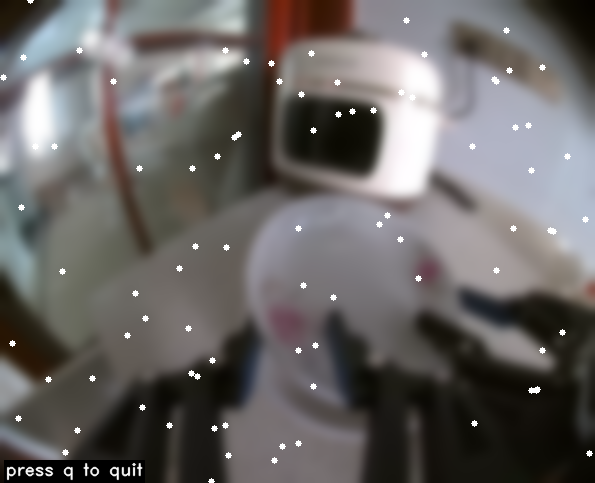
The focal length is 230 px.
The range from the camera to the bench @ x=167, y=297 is 176 mm.
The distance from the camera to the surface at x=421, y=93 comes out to 164 mm.
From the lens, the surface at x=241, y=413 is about 113 mm away.
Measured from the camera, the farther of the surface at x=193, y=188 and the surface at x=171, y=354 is the surface at x=193, y=188.
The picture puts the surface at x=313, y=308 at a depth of 132 mm.
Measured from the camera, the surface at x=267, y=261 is 129 mm away.
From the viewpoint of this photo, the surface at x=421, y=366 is 107 mm away.
